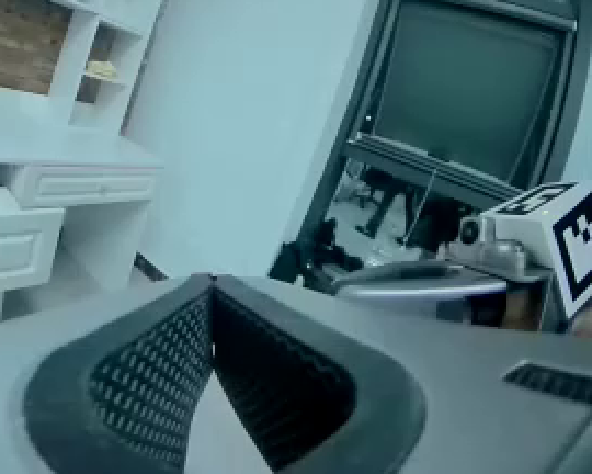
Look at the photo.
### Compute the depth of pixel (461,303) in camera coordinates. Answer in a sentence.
In this image, the depth of pixel (461,303) is roughly 20.4 cm.

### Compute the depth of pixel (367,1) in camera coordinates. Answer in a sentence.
In this image, the depth of pixel (367,1) is roughly 116.6 cm.

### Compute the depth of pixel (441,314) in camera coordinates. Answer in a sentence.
In this image, the depth of pixel (441,314) is roughly 20.5 cm.

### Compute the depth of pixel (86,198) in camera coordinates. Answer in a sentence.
In this image, the depth of pixel (86,198) is roughly 99.0 cm.

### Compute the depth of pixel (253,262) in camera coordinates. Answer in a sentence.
In this image, the depth of pixel (253,262) is roughly 153.5 cm.

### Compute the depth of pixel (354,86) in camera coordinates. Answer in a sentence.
In this image, the depth of pixel (354,86) is roughly 142.8 cm.

